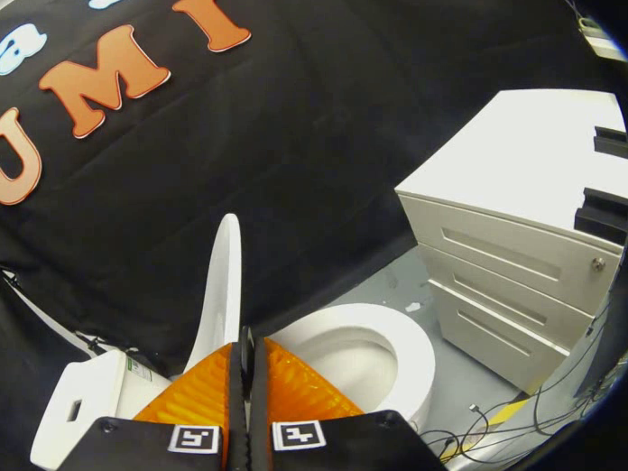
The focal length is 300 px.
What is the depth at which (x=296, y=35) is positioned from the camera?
2.884ft

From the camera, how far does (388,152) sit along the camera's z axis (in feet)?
3.989

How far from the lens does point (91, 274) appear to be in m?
0.949

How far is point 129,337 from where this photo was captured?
1.169 m

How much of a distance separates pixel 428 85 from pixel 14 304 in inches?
81.79

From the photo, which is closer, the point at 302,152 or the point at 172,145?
the point at 172,145

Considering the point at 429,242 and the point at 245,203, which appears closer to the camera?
the point at 429,242

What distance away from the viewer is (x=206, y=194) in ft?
3.234

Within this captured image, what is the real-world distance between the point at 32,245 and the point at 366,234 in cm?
148.3

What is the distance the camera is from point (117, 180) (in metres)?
0.835

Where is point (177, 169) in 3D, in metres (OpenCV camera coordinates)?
(-0.459, -0.263, 0.907)

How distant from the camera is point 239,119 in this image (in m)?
0.930

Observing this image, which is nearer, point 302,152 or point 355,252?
point 302,152

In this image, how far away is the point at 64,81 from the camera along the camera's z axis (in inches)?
23.64

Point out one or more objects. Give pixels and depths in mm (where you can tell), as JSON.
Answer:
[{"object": "grey floor", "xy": [465, 383], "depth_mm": 698}, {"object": "black cloth wall", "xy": [292, 125], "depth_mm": 1017}, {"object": "white toilet lid", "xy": [224, 287]}, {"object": "white drawer cabinet", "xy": [519, 259]}, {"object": "white tank", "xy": [85, 404]}]

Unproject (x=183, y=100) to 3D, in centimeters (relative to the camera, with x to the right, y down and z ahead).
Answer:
(-41.3, -52.4, 82.2)

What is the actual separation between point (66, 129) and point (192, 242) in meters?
0.687

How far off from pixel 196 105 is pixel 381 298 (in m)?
1.132
